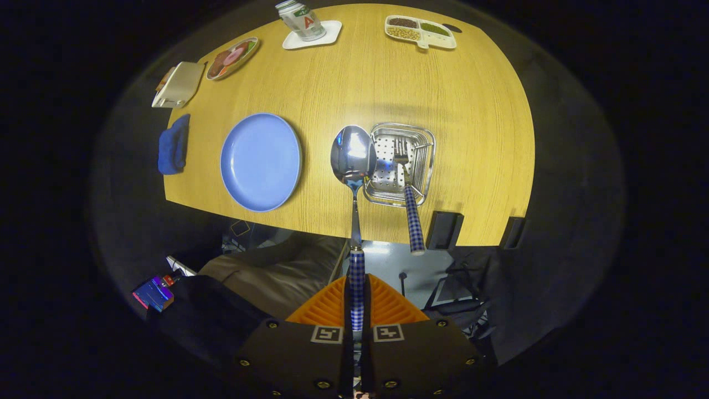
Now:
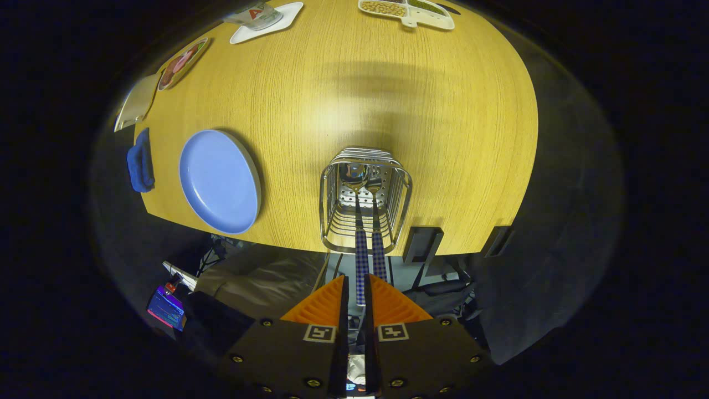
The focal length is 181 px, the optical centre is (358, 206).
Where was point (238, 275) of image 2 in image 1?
[254, 266]
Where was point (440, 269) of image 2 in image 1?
[452, 293]
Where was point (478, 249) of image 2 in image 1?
[497, 242]
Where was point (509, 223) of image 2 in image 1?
[523, 214]
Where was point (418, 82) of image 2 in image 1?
[433, 91]
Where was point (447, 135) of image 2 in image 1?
[458, 130]
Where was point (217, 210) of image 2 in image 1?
[249, 191]
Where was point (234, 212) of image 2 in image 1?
[267, 191]
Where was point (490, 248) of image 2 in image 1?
[508, 239]
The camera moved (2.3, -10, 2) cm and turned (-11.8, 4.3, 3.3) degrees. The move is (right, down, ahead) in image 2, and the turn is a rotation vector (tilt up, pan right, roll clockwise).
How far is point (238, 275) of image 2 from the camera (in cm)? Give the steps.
In image 1: (254, 266)
Lens distortion: too large to triangulate
Estimated depth ≈ 35.5 cm
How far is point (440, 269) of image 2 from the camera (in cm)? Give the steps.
In image 1: (452, 293)
Lens distortion: too large to triangulate
Estimated depth ≈ 125.2 cm
